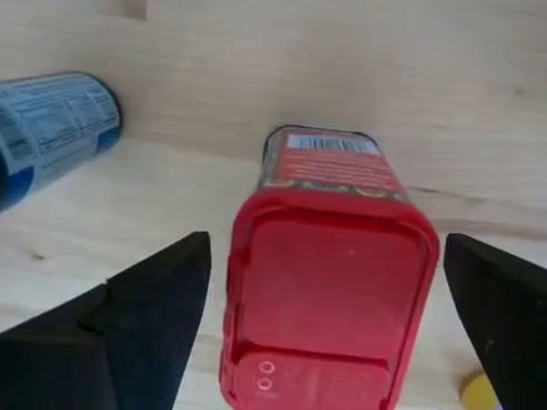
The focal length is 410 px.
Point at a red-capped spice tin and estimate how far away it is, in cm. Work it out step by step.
Pixel: (327, 278)
Opposite edges: (228, 263), (430, 285)
Span in the image = sqrt((430 - 228)**2 + (285 - 263)**2) = 203 px
Real span ~ 4.6 cm
Depth = focal length * real span / span in the image = 410 * 4.6 / 203 = 9.3 cm
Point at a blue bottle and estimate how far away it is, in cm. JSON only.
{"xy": [1, 128], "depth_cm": 10.1}
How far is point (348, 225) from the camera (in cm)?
8.8
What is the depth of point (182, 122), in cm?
16.4
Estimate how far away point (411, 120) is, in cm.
16.1
